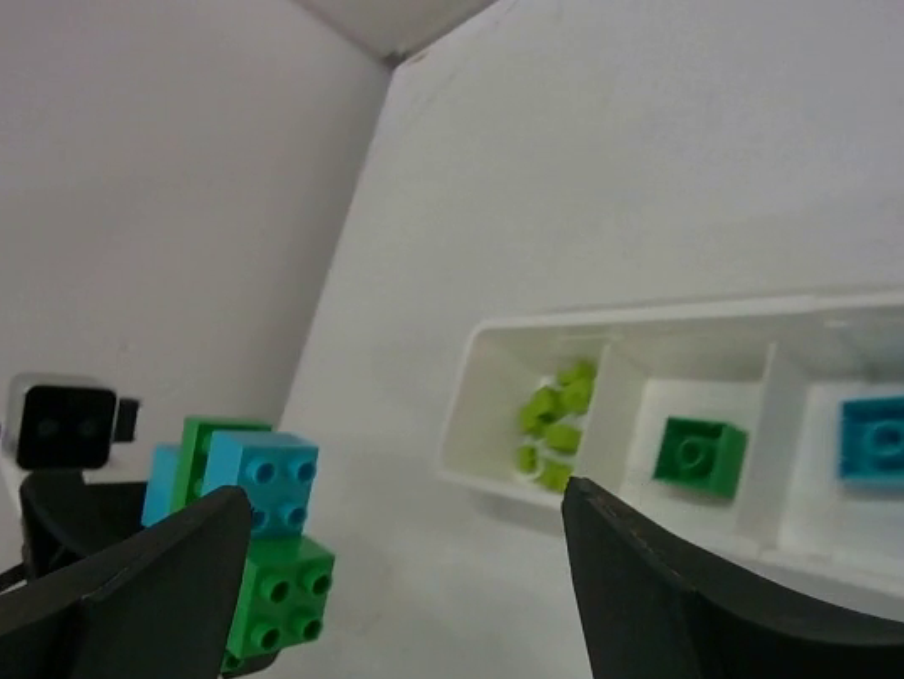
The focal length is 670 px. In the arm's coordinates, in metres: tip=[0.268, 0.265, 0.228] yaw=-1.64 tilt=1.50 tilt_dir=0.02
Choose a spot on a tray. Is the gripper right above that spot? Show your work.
Tray: at (679, 317)
Where the gripper would land: (835, 635)
Error right in the image ≈ 0.007 m (measured in the arm's xy plane; from this camera angle, the point appears left of the landing spot)
Error up in the image ≈ 0.122 m
Image right, in the arm's axes = (cos(yaw), sin(yaw)) = (cos(-1.64), sin(-1.64)) = (-0.069, -0.998)
Image up, in the arm's axes = (-sin(yaw), cos(yaw)) = (0.998, -0.069)
Move = error right × image right + error up × image up = 0.007 × (-0.069, -0.998) + 0.122 × (0.998, -0.069) = (0.121, -0.015) m
Goal = tip + move = (0.268, 0.265) + (0.121, -0.015) = (0.389, 0.250) m
Length of the move = √(0.121² + (-0.015)²) = 0.122 m
Lined up (within 0.02 m)? 0.122 ≥ 0.02, so no
